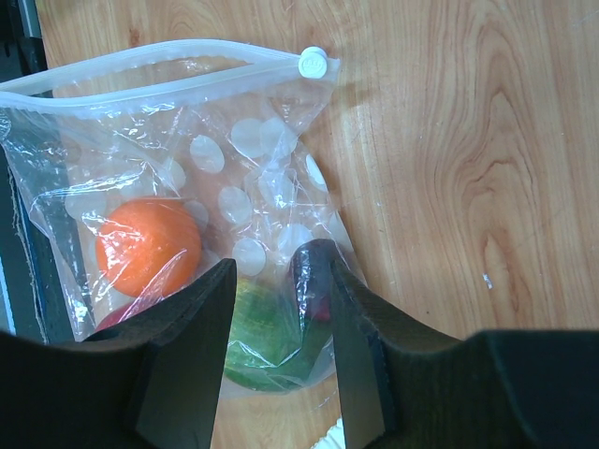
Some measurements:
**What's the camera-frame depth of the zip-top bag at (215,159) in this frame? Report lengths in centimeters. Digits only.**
28.5

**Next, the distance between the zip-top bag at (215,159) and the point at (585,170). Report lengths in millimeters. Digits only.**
239

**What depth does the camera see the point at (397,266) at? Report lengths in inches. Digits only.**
9.4

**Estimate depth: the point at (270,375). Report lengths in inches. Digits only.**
8.4

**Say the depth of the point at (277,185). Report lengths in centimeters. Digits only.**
26.7

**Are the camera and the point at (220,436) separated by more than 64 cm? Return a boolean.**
false

